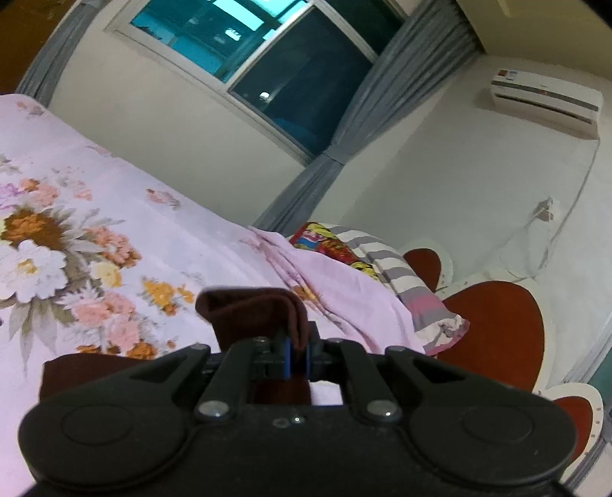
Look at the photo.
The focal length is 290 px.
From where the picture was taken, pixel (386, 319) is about 81.2cm away.
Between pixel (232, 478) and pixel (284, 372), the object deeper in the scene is pixel (284, 372).
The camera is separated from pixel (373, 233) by 177.7cm.
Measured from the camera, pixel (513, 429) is 4.1cm away.
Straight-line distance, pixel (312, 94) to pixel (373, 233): 99.0cm.
